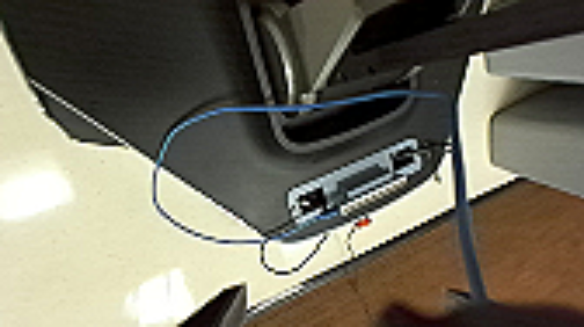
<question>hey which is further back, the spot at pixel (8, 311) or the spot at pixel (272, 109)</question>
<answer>The farther one is the spot at pixel (8, 311).</answer>
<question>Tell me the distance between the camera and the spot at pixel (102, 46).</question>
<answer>Roughly 12.9 inches.</answer>
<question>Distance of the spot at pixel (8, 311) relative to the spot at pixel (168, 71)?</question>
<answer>26.3 inches or so.</answer>
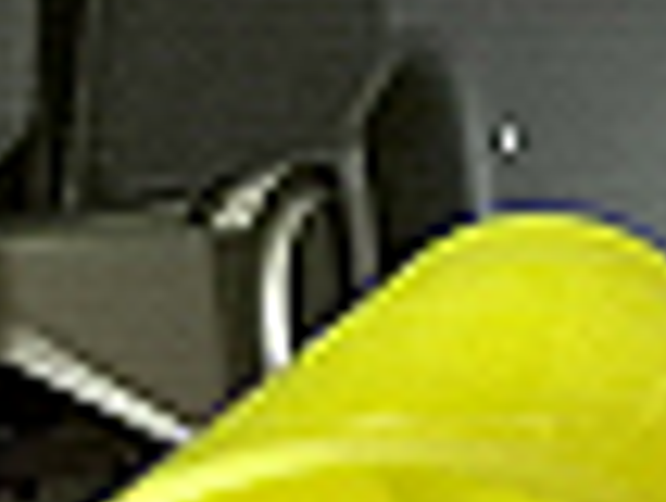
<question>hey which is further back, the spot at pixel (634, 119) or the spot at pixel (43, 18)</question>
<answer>The farther one is the spot at pixel (43, 18).</answer>
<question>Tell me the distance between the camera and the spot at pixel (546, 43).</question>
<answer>Roughly 17.8 inches.</answer>
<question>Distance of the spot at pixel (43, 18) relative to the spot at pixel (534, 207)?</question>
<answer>11.4 inches or so.</answer>
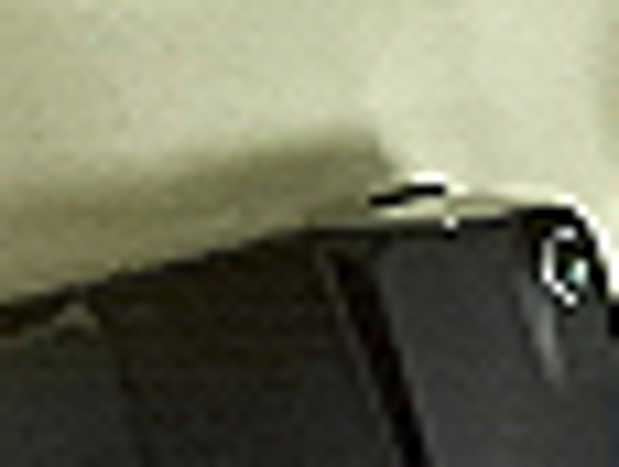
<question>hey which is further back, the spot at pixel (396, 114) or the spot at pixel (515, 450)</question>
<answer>The farther one is the spot at pixel (396, 114).</answer>
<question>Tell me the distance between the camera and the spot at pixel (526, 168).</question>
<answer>Roughly 45.0 inches.</answer>
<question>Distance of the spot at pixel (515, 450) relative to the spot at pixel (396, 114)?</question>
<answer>17.3 inches or so.</answer>
